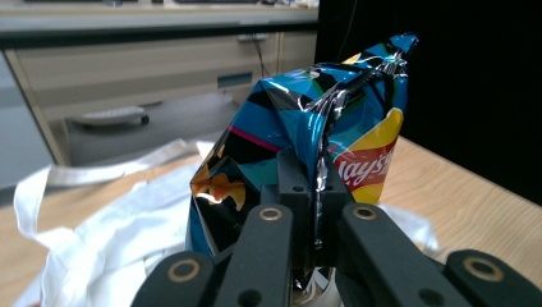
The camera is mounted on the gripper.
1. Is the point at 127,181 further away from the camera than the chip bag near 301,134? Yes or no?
Yes.
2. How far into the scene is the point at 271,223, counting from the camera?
Estimated at 69 millimeters.
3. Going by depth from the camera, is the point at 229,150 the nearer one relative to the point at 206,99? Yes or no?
Yes.
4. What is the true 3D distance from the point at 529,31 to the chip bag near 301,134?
Around 1196 millimeters.
